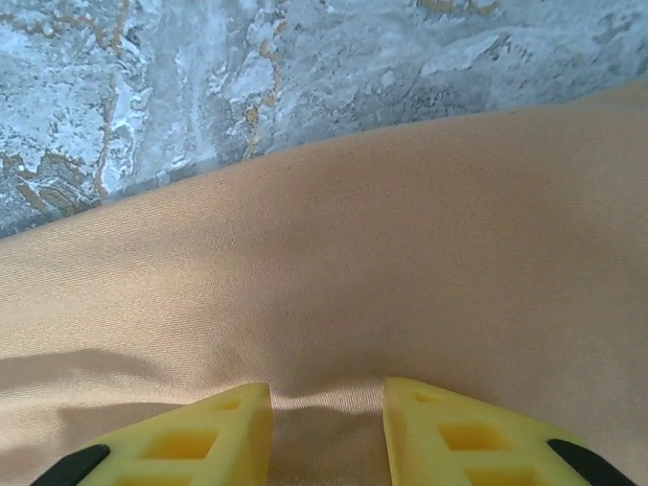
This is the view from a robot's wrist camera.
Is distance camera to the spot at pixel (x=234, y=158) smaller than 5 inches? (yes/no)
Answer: Yes
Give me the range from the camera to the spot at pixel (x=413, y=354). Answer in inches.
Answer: About 3.5 inches
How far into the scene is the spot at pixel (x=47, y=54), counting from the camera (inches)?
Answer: About 3.8 inches
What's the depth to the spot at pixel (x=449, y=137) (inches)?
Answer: About 3.1 inches
